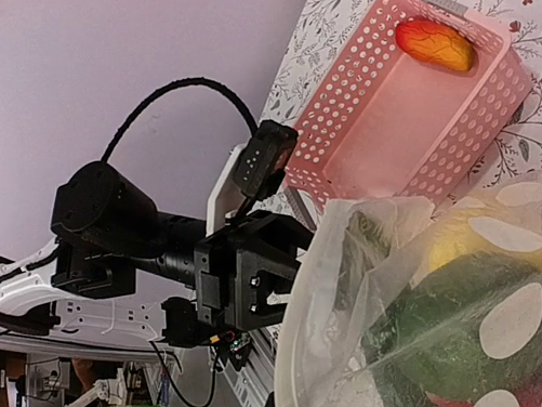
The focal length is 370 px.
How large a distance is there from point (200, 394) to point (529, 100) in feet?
2.694

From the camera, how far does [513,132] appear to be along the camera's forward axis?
30.0 centimetres

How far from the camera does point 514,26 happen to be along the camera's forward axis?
1.006ft

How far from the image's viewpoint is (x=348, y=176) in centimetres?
49.1

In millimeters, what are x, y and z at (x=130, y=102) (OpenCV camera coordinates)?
(-283, -204, 688)

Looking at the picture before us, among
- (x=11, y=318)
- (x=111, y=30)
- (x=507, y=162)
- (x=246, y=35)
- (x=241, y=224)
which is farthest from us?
(x=246, y=35)

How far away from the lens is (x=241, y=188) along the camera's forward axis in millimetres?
251

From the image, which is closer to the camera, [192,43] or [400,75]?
[400,75]

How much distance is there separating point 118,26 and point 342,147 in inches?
19.42

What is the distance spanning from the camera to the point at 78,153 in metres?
0.673

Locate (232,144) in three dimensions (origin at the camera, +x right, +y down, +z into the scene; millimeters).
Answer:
(-86, -130, 805)

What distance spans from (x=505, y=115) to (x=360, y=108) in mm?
219

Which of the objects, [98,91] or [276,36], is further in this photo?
[276,36]

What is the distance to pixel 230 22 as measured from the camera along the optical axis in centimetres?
71.7

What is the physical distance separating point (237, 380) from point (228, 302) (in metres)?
0.458

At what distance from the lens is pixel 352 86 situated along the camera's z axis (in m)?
0.459

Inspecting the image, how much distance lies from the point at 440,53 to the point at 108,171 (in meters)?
0.343

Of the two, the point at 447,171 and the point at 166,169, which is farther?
the point at 166,169

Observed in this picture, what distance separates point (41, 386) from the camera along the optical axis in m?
0.851

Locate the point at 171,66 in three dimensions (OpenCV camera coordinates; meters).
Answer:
(-0.203, -0.278, 0.699)

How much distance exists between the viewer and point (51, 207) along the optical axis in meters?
0.677

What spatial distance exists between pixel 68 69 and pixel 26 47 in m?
0.101

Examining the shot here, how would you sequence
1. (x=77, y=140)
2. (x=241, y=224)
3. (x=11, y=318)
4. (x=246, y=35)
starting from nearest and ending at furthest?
(x=241, y=224) → (x=11, y=318) → (x=77, y=140) → (x=246, y=35)
